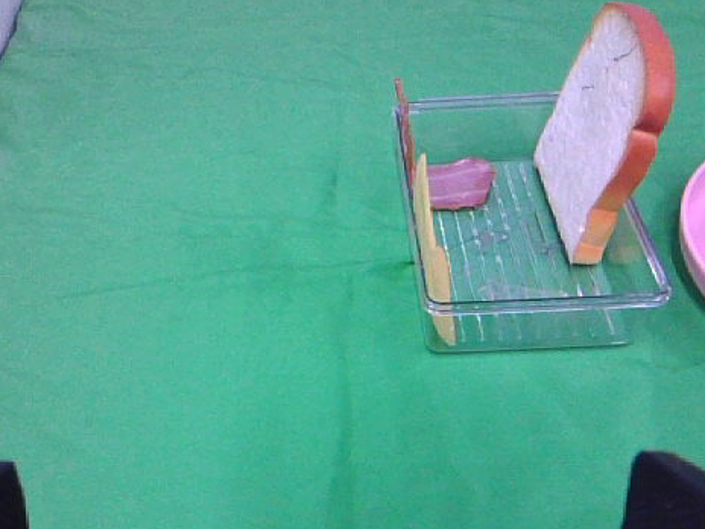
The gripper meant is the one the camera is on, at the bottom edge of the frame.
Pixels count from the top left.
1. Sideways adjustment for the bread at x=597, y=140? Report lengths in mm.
Right by 167 mm
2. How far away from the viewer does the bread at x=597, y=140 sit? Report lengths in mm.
446 mm
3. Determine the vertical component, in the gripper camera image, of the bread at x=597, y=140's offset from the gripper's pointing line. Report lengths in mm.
Up by 9 mm
